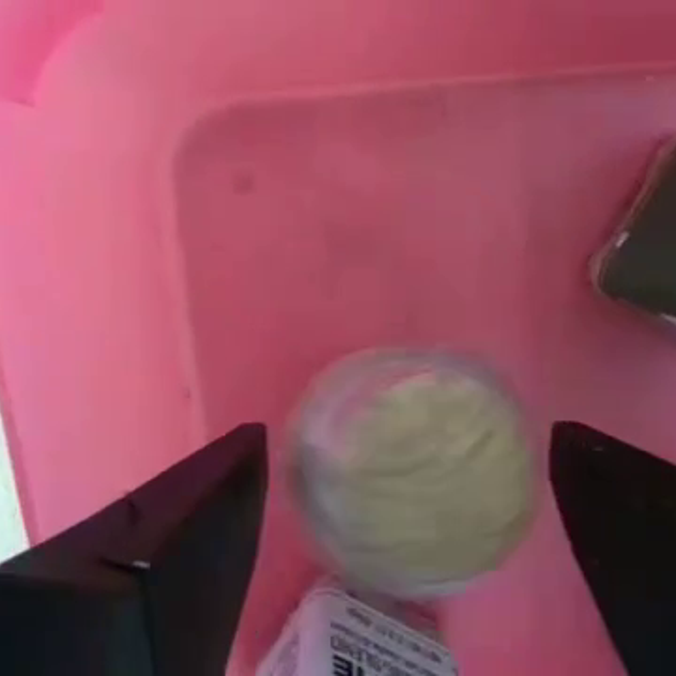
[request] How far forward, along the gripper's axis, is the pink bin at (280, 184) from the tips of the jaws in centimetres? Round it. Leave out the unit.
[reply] 5
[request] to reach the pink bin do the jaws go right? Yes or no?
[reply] no
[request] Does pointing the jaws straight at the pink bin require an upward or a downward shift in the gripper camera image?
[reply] up
